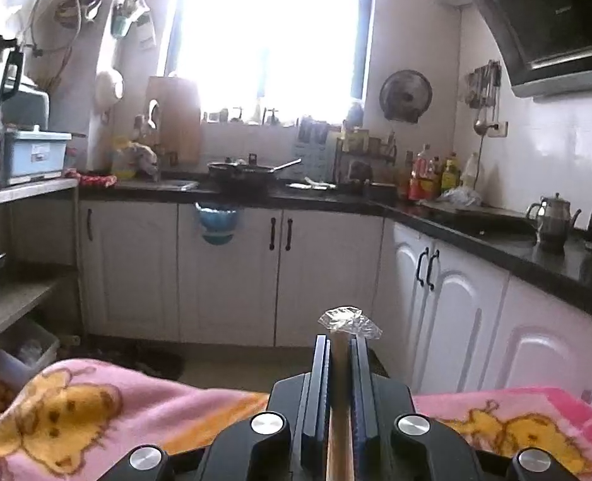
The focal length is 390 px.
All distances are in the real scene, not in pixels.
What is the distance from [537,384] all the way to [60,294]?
166.2cm

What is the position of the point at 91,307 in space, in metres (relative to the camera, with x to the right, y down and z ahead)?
(-0.878, 0.273, 1.478)

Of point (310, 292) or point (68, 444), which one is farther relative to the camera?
point (310, 292)

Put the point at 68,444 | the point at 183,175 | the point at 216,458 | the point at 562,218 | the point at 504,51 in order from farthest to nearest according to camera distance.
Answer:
the point at 183,175
the point at 504,51
the point at 562,218
the point at 68,444
the point at 216,458

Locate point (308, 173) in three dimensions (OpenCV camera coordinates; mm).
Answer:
(62, -351, 2033)

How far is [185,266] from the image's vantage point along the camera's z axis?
1.504m

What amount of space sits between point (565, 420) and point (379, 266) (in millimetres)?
1188

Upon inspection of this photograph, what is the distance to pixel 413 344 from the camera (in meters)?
1.229

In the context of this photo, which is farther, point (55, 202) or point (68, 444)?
point (55, 202)

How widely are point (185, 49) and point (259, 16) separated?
0.454 meters

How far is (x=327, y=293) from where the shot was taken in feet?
5.221

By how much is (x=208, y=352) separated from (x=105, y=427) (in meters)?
1.287

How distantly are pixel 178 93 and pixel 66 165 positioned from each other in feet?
2.338

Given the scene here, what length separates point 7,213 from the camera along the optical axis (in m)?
1.334

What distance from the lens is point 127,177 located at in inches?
70.04

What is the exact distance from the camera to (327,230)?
1534mm

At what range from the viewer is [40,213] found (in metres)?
1.375

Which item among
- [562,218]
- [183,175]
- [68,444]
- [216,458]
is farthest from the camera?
[183,175]

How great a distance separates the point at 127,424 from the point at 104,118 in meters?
1.749

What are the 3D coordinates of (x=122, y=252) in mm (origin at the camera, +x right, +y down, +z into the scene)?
(-701, 43, 1463)

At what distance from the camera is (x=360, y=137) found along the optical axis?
76.86 inches

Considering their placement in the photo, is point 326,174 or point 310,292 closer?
point 310,292

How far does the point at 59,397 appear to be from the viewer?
1.265 feet
